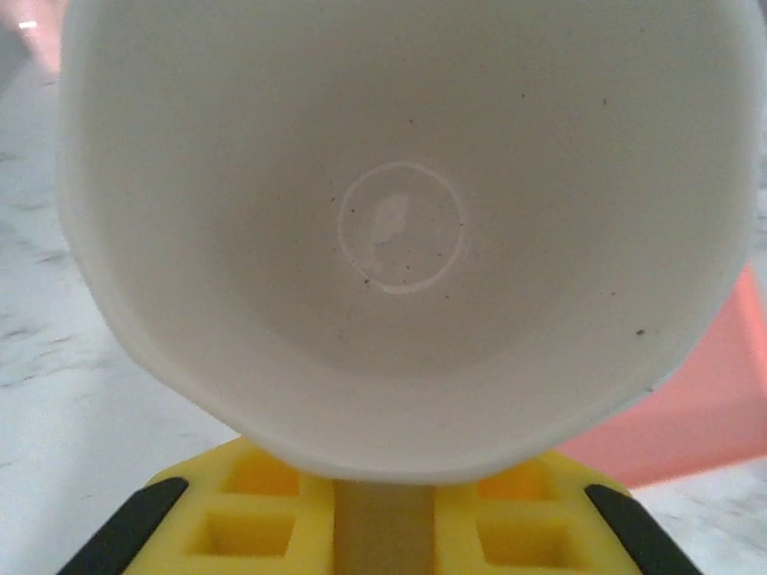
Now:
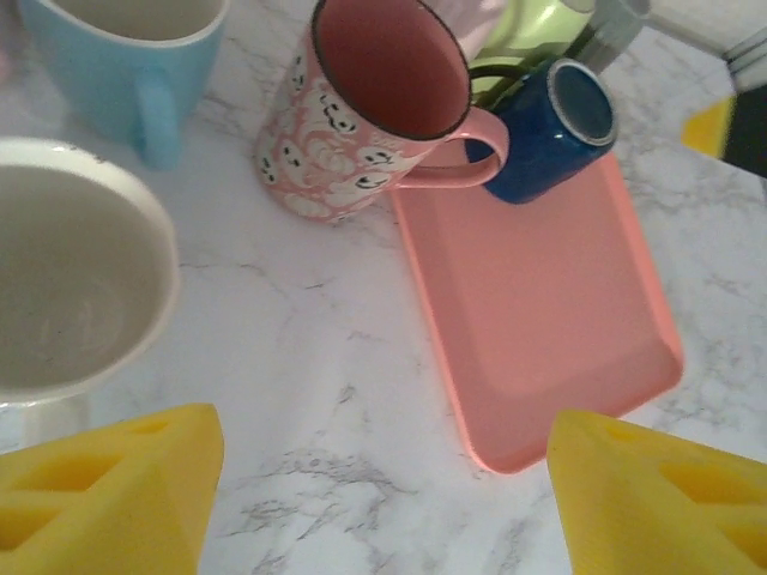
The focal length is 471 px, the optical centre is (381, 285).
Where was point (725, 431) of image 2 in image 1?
out of view
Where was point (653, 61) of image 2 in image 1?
out of view
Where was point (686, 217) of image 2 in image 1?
out of view
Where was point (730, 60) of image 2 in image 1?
out of view
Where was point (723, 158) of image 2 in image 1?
out of view
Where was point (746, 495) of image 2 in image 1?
on the gripper
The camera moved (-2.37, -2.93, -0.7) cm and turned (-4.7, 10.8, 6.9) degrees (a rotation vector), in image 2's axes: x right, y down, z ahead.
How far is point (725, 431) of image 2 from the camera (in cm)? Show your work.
Match in image 1: out of view, so can't triangulate
Depth ≈ 46.6 cm
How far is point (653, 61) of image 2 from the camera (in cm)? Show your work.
Match in image 1: out of view, so can't triangulate
Depth ≈ 58.3 cm
